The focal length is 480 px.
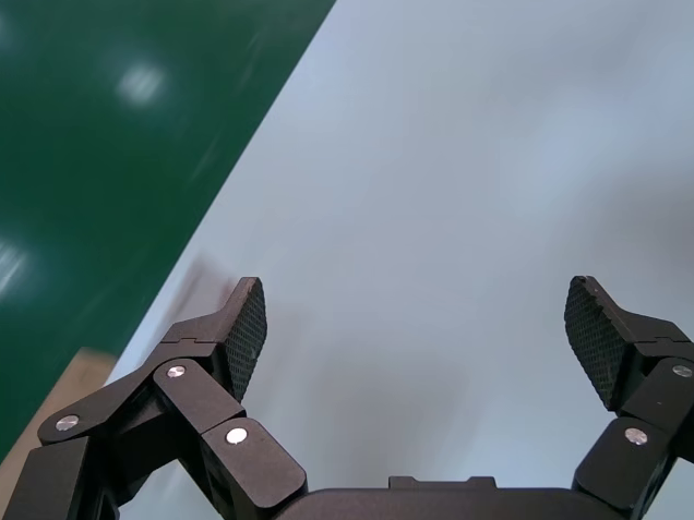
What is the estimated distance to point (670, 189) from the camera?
0.46m

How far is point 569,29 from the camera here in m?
0.53

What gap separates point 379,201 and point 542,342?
0.21 m

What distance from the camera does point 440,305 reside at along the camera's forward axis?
17.62 inches

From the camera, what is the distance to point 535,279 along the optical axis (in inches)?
17.48

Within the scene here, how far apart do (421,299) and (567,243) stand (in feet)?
0.51

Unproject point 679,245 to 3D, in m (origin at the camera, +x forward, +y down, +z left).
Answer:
(0.442, -0.014, -0.325)

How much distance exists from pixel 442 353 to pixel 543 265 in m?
0.13

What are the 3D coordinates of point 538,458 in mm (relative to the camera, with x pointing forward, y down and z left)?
(392, 170, -164)

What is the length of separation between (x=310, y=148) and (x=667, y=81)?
40.2 centimetres

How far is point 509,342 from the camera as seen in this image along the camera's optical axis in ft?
1.40

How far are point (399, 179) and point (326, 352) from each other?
0.19m

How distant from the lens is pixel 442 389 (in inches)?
16.60

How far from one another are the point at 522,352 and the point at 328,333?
0.18 meters

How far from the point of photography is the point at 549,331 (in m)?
0.42

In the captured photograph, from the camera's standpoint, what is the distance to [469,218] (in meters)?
0.47

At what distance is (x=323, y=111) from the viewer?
0.52 metres

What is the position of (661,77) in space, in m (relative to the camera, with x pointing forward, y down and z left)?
(0.504, -0.203, -0.350)
